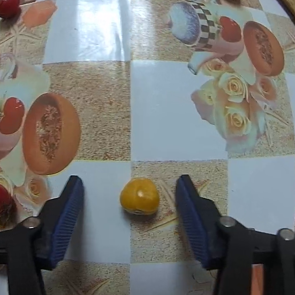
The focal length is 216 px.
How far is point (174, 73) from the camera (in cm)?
13.8
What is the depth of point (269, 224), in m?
0.116
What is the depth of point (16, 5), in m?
0.143
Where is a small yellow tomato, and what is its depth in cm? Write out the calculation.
Pixel: (139, 196)
Endpoints: (138, 214), (142, 177)
Apparent span = √((142 − 138)² + (214 − 177)²) = 37 px
Physical span ≈ 2.0 cm
Distance from the camera = focal length × physical span / apparent span = 216 × 2.0 / 37 = 11.7 cm
